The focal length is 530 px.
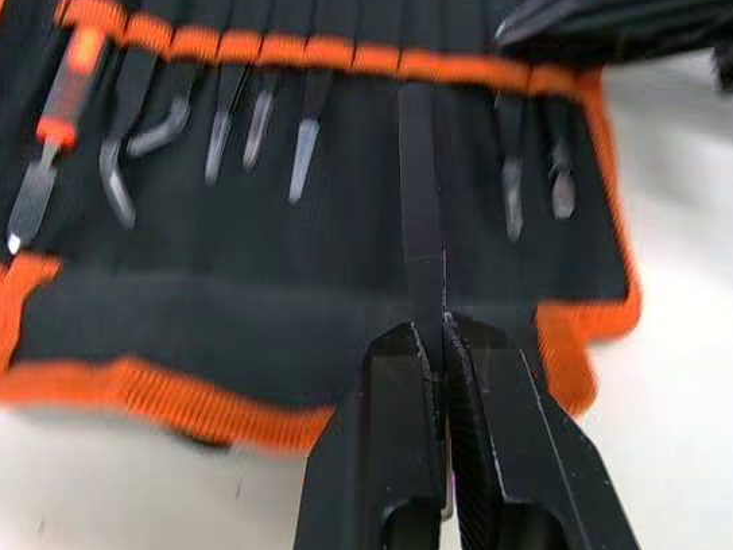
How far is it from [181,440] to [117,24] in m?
0.13

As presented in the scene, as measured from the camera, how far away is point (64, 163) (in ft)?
0.50

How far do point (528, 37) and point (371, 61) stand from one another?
0.171ft

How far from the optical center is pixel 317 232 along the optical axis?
5.94 inches

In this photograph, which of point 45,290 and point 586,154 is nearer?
point 45,290

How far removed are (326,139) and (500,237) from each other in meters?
0.06

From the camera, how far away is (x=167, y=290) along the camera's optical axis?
5.50 inches

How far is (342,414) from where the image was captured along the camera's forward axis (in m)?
0.07

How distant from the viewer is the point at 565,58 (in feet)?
0.58

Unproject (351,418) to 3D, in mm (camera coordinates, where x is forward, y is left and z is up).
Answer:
(67, 2, -18)

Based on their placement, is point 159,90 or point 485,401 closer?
point 485,401

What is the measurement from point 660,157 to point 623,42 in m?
0.04

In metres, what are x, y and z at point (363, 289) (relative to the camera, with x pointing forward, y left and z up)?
(0.144, 0.001, -0.004)

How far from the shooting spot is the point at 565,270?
0.503 ft

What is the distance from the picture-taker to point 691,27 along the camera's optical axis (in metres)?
0.15

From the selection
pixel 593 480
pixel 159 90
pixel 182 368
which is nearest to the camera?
pixel 593 480

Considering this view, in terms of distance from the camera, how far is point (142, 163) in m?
0.16

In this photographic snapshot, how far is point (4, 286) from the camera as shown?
0.14m

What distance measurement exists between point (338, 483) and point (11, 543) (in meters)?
0.10

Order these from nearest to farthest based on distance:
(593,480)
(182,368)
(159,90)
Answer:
(593,480) → (182,368) → (159,90)

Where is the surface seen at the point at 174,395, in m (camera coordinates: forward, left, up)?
(0.124, 0.045, -0.028)

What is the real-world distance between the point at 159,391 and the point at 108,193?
62mm

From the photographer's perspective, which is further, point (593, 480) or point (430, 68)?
point (430, 68)
